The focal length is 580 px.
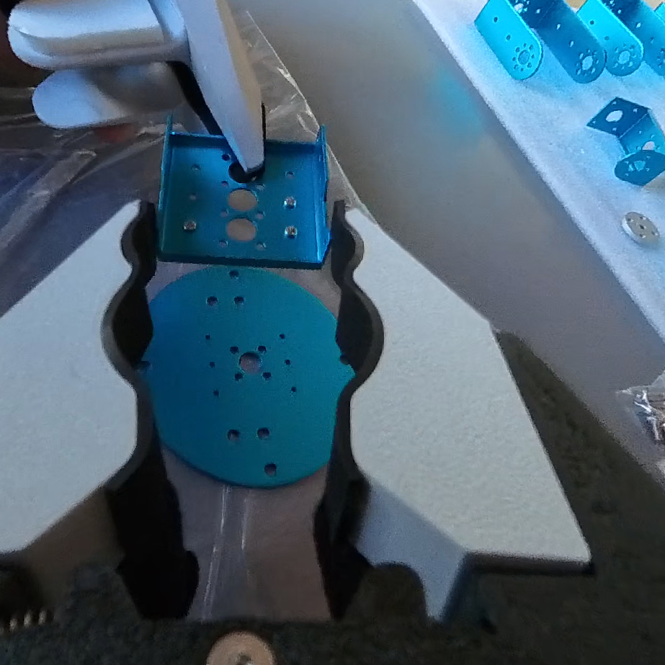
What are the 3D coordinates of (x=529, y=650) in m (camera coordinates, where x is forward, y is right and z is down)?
(0.061, 0.017, 0.029)

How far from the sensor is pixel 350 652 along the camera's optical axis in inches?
2.16

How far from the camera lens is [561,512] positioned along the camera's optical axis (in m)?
0.074

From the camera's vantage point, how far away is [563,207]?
1.047ft

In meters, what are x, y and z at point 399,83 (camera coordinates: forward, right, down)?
(0.318, 0.035, -0.141)

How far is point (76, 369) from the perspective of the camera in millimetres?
82

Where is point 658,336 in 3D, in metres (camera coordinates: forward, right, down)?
(0.295, 0.146, -0.002)

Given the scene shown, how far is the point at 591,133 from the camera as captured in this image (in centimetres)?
36.2

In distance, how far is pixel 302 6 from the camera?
1.044 ft

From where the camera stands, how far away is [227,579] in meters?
0.165

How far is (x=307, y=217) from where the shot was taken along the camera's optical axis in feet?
0.509

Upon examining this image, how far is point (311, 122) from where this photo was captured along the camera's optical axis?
266 millimetres
